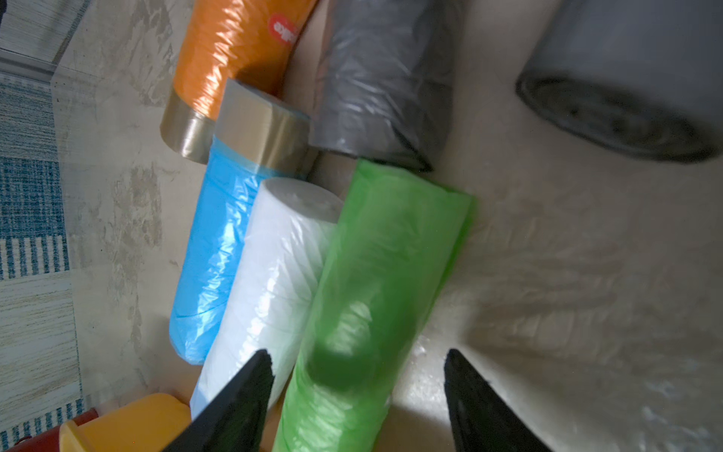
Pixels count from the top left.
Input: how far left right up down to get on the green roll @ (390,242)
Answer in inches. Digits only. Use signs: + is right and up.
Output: (0.4, 1.9)
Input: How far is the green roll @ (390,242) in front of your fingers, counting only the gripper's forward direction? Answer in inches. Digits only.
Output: 0.3
